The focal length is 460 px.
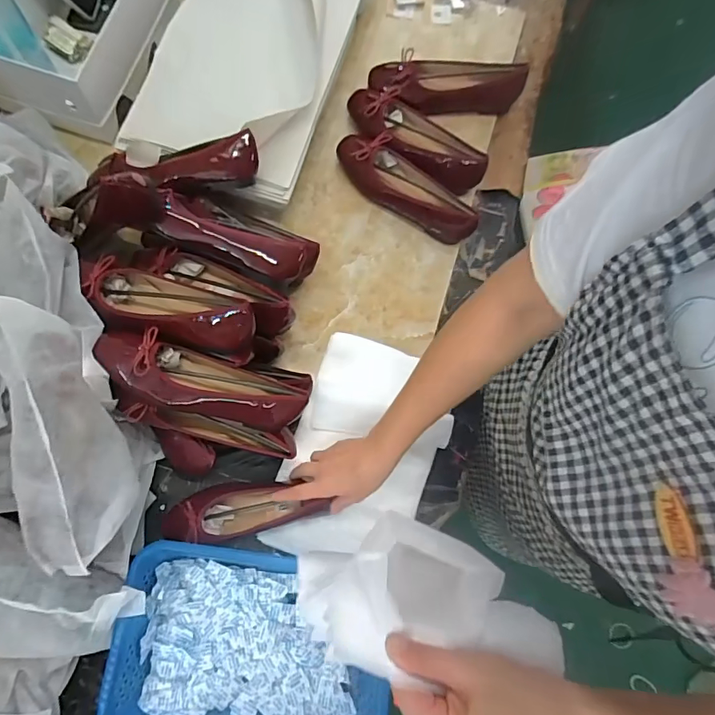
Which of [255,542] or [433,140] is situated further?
[433,140]

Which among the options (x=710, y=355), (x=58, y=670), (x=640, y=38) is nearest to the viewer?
(x=710, y=355)

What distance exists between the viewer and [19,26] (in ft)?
2.176

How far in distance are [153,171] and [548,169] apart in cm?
83.7

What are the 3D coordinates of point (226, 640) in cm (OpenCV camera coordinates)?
(-17.7, 38.1, 58.4)

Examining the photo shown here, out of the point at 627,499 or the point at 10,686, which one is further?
the point at 10,686

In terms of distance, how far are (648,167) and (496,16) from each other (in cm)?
82.4

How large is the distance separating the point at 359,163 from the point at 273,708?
2.577 feet

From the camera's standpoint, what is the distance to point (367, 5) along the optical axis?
84.5 cm

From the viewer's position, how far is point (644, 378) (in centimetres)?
25.2

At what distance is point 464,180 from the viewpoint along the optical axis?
0.767 m

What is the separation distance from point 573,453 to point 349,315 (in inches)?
17.23

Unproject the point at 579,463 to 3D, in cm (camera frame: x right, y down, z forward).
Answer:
(15.5, 7.6, 33.2)

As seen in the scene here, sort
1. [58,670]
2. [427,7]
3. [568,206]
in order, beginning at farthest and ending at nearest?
[427,7], [58,670], [568,206]

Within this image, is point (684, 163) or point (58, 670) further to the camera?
point (58, 670)

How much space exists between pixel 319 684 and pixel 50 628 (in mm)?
337

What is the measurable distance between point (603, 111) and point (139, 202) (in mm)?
2136

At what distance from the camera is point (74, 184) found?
659 mm

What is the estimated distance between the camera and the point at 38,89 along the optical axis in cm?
66.0

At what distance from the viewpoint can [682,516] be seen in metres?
0.255

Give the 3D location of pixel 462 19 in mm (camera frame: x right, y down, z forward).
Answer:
(186, -614, 885)

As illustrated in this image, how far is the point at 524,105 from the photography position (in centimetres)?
84.9

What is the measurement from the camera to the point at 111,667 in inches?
20.14
